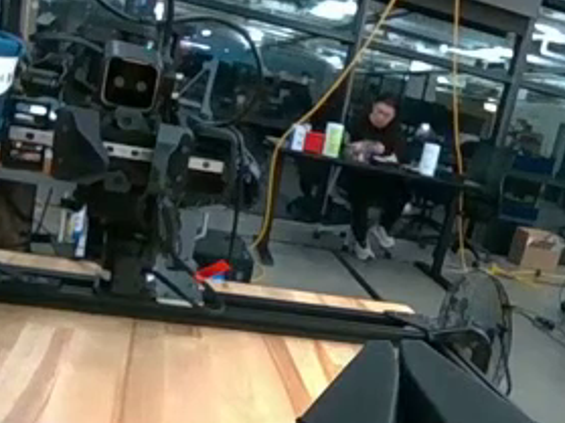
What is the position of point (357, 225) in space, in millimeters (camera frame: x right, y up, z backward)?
(538, -103, -4675)

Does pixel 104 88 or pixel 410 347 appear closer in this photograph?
pixel 410 347

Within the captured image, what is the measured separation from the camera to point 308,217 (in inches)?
182.53

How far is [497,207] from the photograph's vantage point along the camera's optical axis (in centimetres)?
495.8

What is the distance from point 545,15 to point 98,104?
4.979 meters

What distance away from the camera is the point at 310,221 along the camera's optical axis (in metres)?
4.648

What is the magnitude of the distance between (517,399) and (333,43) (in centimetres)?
293.6

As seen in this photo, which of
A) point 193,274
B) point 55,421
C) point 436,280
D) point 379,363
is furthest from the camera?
point 436,280

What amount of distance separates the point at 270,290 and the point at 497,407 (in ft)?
2.689

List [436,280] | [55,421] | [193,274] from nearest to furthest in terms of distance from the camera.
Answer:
[55,421] → [193,274] → [436,280]

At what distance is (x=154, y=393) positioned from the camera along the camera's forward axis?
0.559 metres

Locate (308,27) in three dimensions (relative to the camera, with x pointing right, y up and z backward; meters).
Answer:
(0.201, 1.296, -4.807)

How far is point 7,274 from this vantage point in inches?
28.34

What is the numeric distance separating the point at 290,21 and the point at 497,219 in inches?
84.96

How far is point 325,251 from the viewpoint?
4637mm

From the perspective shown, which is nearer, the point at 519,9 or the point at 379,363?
the point at 379,363

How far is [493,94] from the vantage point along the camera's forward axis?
493.6 cm

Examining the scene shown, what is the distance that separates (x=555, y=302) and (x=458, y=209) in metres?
0.965

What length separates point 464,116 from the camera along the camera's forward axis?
16.274 ft

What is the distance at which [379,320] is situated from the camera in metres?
0.827

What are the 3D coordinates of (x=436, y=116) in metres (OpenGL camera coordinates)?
(1.157, 0.708, -4.932)

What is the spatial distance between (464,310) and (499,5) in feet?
10.032

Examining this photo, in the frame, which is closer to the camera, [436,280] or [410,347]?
[410,347]
